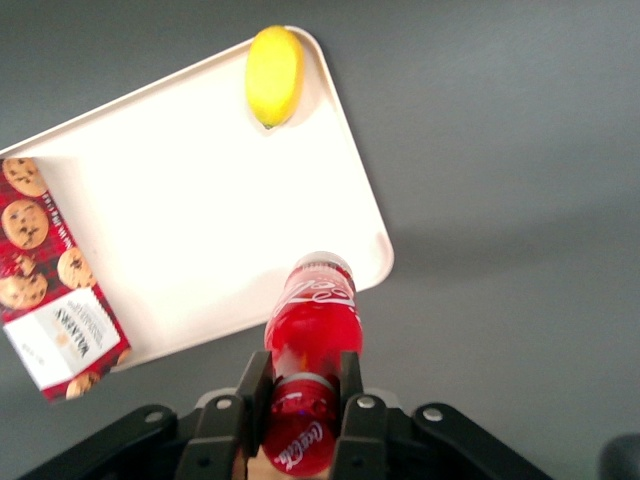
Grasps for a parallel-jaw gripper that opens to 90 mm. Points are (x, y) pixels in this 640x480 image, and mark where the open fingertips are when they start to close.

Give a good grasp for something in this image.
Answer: [[239, 74], [314, 87]]

